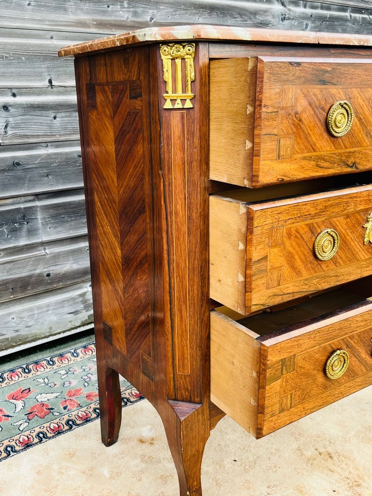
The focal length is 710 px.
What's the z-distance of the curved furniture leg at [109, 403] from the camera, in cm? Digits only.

157.8

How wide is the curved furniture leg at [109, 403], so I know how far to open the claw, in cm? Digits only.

4.7

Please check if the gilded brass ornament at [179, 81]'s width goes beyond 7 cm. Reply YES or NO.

NO

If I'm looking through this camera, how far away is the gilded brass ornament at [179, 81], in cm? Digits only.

110.0

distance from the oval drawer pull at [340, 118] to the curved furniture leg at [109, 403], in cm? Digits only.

81.0

